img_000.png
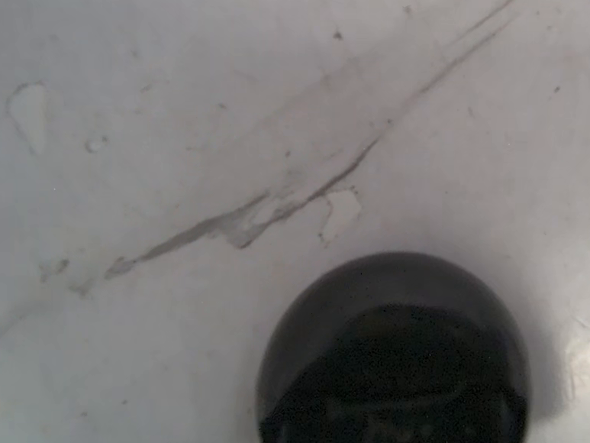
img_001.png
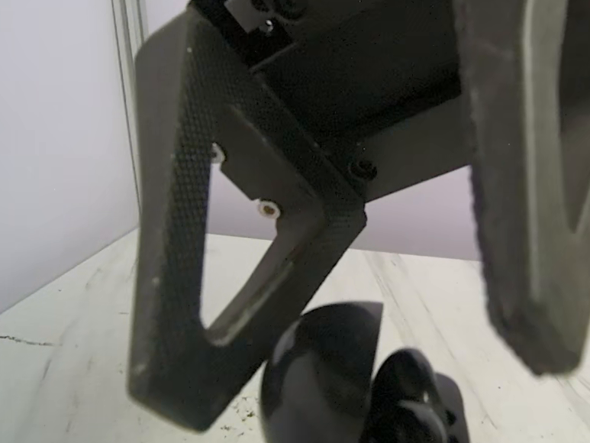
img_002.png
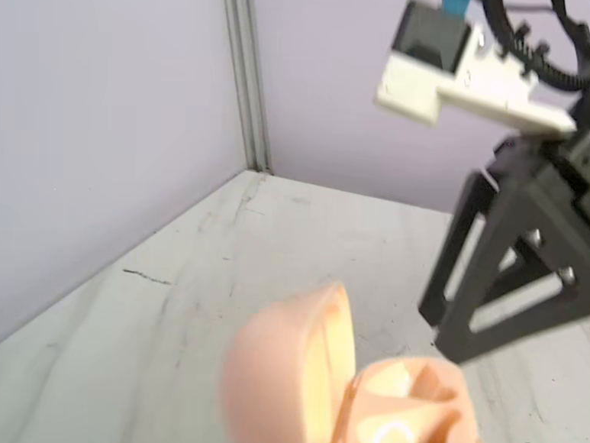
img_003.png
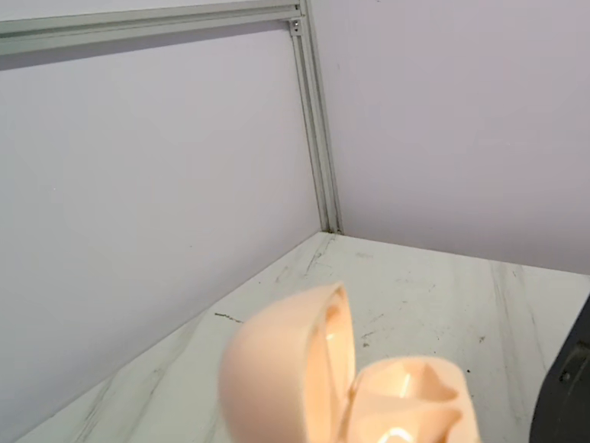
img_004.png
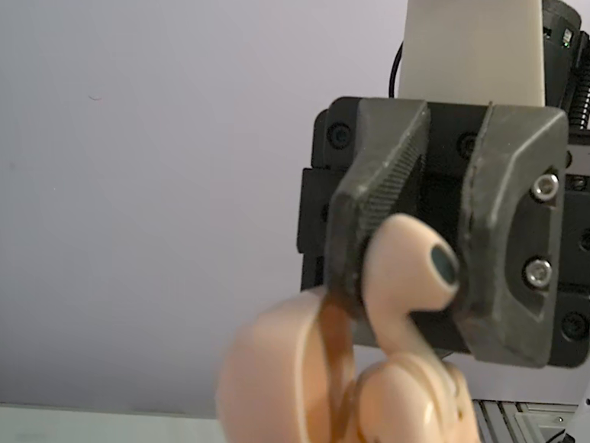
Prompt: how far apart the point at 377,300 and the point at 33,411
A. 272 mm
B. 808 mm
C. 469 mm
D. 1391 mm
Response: B

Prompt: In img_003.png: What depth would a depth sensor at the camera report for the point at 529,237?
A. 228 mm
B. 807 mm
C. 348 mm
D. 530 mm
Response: B

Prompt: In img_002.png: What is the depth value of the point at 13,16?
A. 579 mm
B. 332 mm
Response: A

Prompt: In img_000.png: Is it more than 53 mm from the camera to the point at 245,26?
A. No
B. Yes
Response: B

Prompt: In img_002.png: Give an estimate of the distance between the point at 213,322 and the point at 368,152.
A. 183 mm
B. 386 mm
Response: B

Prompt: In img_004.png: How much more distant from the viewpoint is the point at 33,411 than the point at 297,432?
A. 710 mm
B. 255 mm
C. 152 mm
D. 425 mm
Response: A

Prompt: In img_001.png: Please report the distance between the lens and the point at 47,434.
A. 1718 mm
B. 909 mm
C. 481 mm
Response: C

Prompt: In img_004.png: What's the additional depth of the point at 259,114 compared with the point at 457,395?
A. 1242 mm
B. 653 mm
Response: B

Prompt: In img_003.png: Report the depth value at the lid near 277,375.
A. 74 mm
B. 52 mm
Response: A

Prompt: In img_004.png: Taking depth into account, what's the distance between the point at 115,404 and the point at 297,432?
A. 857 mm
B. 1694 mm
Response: A

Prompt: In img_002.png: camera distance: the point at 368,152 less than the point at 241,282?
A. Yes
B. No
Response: B

